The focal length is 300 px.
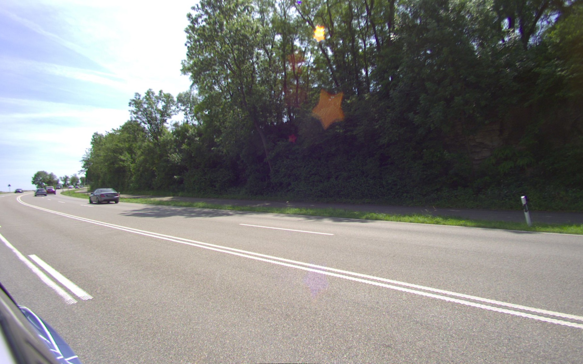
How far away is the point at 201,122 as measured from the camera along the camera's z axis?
44.3 meters

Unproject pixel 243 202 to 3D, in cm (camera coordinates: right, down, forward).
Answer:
(-385, 188, 2713)

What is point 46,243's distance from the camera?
8.35 meters

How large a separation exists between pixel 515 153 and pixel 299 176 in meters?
14.5

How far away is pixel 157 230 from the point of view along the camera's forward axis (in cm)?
1049

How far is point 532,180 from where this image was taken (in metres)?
15.9

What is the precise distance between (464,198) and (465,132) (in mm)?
3593

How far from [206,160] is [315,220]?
25.2 metres

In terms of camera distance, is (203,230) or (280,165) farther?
(280,165)

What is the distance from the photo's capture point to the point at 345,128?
21607mm

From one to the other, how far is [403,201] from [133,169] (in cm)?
4797

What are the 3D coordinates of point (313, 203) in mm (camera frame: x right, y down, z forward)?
(2022, 1672, 23029)

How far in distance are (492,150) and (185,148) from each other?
3163 centimetres

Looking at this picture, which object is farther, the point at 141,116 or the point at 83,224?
the point at 141,116

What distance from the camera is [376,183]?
20.6 meters

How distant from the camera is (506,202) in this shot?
51.4ft

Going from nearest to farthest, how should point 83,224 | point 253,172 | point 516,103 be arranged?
point 83,224 < point 516,103 < point 253,172

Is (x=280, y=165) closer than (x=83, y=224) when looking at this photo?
No

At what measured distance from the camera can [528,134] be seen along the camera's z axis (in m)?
15.7

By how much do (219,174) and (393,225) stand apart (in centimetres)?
2597

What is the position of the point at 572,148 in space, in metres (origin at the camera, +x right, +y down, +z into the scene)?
(14.08, -1.57, 14.95)

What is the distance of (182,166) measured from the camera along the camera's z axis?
142ft

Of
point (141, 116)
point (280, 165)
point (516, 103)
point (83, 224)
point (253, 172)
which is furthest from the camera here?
point (141, 116)
